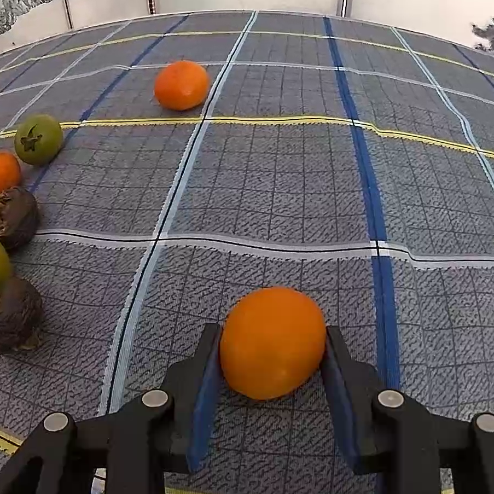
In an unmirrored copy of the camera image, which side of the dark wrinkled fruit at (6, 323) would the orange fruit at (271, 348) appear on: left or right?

Right.

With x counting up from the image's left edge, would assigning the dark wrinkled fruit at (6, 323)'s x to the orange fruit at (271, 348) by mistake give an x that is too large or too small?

Too small.

